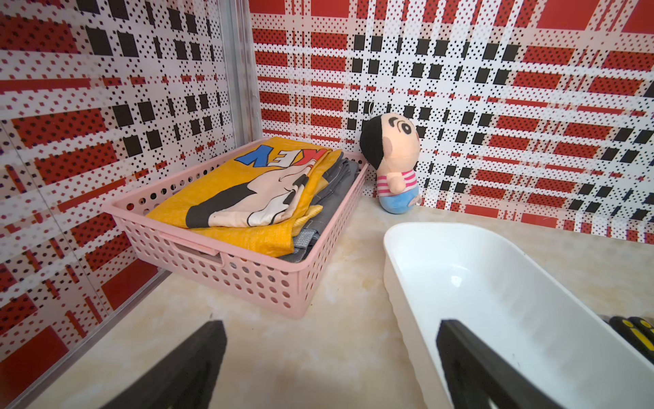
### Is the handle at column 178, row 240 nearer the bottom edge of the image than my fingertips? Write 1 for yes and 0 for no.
0

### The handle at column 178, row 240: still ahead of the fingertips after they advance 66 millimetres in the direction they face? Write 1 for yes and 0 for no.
1

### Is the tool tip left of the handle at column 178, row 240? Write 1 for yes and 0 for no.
0

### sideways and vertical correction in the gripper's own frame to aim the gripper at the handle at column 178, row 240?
left by 155 millimetres, then down by 50 millimetres

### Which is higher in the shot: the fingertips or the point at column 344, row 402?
the fingertips

